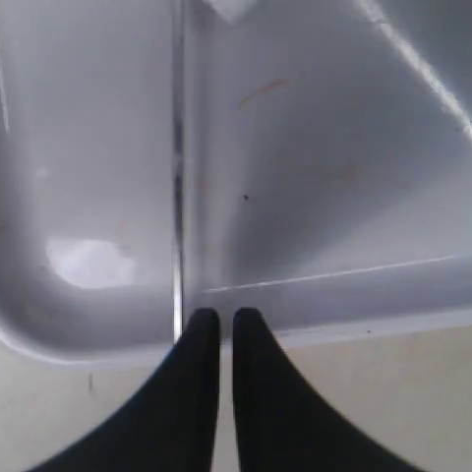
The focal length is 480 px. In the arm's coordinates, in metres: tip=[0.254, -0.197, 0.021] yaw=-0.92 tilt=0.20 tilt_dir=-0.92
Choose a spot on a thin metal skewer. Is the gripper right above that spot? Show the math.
Thin metal skewer: at (180, 279)
Where the gripper would land: (215, 301)
Error right in the image: about -0.010 m
Error up in the image: about 0.007 m
Image right, in the arm's axes = (cos(yaw), sin(yaw)) = (cos(-0.92), sin(-0.92)) = (0.606, -0.796)
Image up, in the arm's axes = (-sin(yaw), cos(yaw)) = (0.796, 0.606)
Move = error right * image right + error up * image up = -0.010 * (0.606, -0.796) + 0.007 * (0.796, 0.606) = (0.000, 0.012) m
New position = tip + move = (0.254, -0.197) + (0.000, 0.012) = (0.254, -0.185) m
Distance to move = sqrt(0.000^2 + 0.012^2) = 0.012 m
Lined up (within 0.02 m)? 0.012 < 0.02, so yes
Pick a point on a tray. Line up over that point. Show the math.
Tray: at (361, 202)
Where the gripper would land: (215, 301)
Error right in the image: about 0.042 m
Error up in the image: about 0.027 m
Image right, in the arm's axes = (cos(yaw), sin(yaw)) = (cos(-0.92), sin(-0.92)) = (0.606, -0.796)
Image up, in the arm's axes = (-sin(yaw), cos(yaw)) = (0.796, 0.606)
Move = error right * image right + error up * image up = 0.042 * (0.606, -0.796) + 0.027 * (0.796, 0.606) = (0.047, -0.017) m
New position = tip + move = (0.254, -0.197) + (0.047, -0.017) = (0.301, -0.214) m
Distance to move = sqrt(0.047^2 + (-0.017)^2) = 0.050 m
Lined up before moving (within 0.02 m)? 0.050 >= 0.02, so no
